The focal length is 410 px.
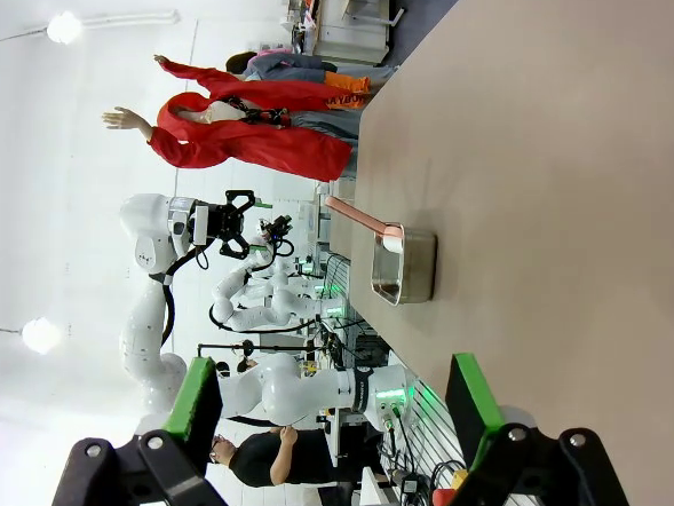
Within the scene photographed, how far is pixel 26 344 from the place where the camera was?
3976 millimetres

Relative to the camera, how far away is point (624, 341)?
0.244 m

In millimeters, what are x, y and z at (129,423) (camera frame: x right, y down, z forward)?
(-2542, 2075, 4340)

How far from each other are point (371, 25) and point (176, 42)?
95.21 inches

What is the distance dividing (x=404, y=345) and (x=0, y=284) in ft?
17.245

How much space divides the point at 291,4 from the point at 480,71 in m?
5.085

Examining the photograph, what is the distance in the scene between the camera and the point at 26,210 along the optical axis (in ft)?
12.970

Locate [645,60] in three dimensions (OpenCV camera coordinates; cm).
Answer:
(22.3, -14.0, 21.6)

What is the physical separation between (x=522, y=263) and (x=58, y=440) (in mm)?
5215

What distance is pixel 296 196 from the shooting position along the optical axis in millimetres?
4960

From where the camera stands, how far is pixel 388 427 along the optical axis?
3.506 ft

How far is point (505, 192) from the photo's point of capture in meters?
0.429

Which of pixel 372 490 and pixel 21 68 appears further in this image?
pixel 21 68

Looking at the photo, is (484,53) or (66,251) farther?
(66,251)

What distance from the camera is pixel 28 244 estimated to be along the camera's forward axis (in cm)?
397.9

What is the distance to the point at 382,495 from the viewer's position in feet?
3.764

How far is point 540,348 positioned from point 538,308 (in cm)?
3.8

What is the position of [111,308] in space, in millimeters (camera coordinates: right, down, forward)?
(-2638, 645, 4326)

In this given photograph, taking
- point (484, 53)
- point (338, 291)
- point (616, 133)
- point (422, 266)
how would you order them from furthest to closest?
point (338, 291)
point (422, 266)
point (484, 53)
point (616, 133)

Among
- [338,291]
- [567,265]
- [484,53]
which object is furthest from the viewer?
[338,291]

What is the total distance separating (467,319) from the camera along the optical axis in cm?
50.2

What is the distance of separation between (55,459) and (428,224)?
15.913ft

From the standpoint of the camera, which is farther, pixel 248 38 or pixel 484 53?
pixel 248 38
